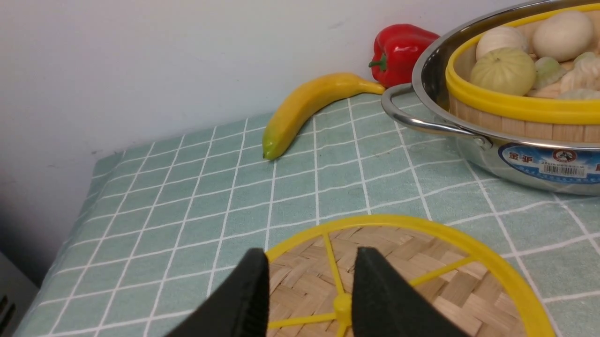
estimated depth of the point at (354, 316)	4.5 inches
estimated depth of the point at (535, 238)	11.6 inches
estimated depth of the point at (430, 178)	14.7 inches
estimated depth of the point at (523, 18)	17.6 inches
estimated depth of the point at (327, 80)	20.8 inches
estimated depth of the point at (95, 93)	22.0 inches
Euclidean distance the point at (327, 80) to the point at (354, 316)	17.4 inches
